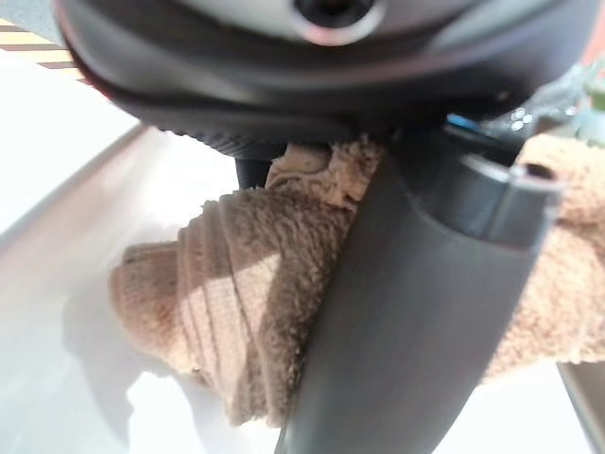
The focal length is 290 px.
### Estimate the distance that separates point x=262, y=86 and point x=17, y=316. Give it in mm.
about 118 mm

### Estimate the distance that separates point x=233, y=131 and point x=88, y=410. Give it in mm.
about 108 mm

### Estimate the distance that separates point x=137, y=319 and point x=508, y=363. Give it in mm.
about 98 mm

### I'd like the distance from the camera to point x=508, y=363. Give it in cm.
about 7.4 cm

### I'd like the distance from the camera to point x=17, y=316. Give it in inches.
about 3.9 in

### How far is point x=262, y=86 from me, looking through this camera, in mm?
about 52 mm

